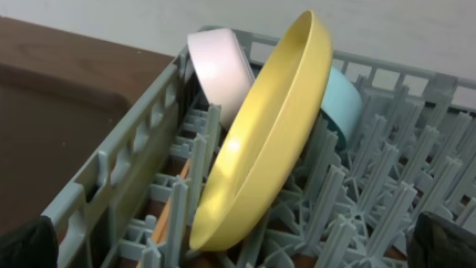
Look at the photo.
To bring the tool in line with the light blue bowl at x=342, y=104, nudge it right.
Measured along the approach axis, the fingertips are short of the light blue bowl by 0.26 m.
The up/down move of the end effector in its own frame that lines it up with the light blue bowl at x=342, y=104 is 0.07 m down.
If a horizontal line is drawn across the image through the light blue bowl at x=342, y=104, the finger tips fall below it.
